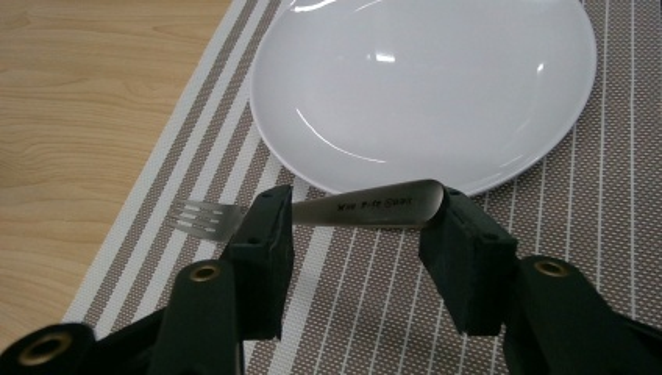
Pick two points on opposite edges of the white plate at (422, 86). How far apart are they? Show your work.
Real size ≈ 18.9 cm
Edges: (250, 97), (587, 97)
Apparent size = 587 − 250 = 337 px
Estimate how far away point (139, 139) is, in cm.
25.4
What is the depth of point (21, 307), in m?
0.22
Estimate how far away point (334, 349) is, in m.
0.17
